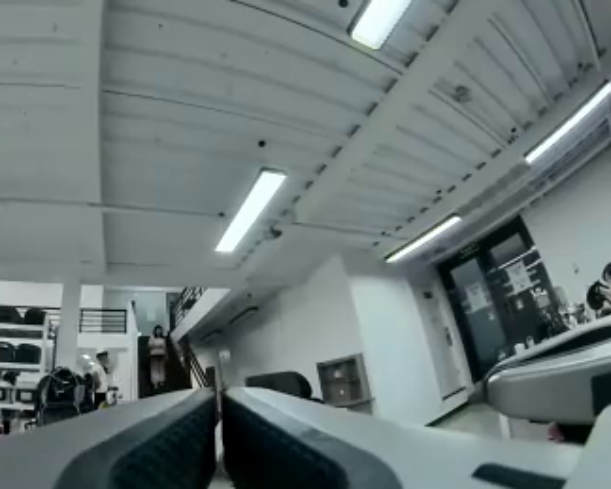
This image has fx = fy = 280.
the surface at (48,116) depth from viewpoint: 127 cm
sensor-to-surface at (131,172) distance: 197 cm
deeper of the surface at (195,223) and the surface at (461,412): The surface at (461,412)
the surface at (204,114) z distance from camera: 176 cm
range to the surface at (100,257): 260 cm
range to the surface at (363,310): 400 cm
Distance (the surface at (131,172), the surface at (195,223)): 99 cm
